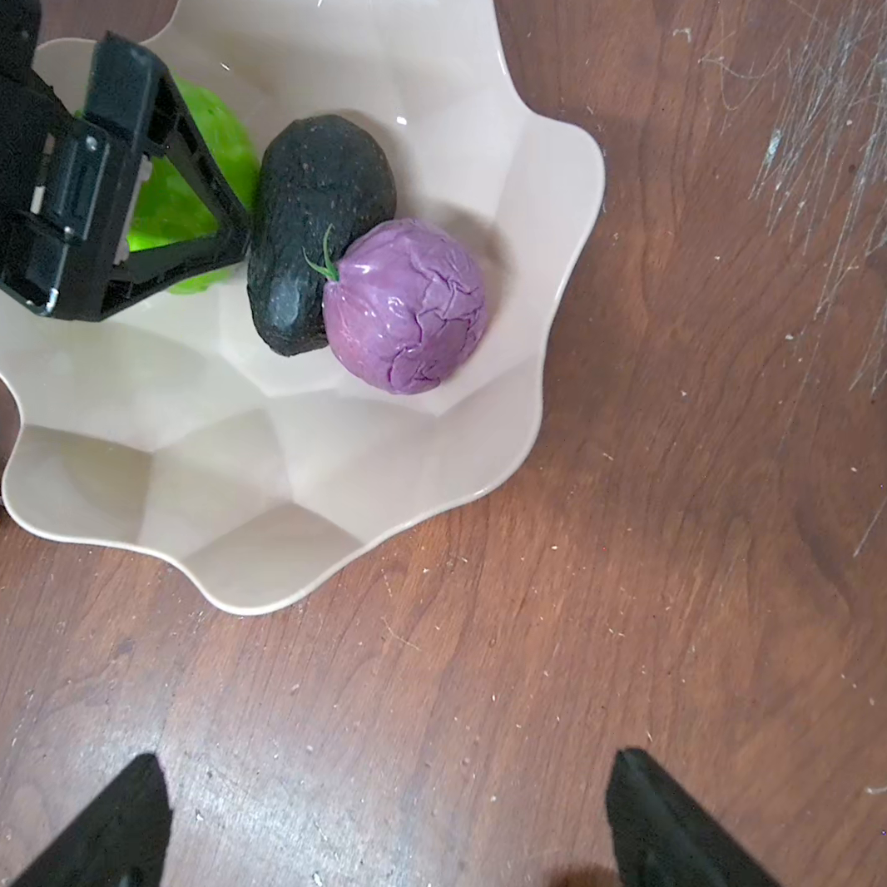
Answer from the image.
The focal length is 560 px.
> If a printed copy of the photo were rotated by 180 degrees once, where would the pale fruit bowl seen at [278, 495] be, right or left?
right
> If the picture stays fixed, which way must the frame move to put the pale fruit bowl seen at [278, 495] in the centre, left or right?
left
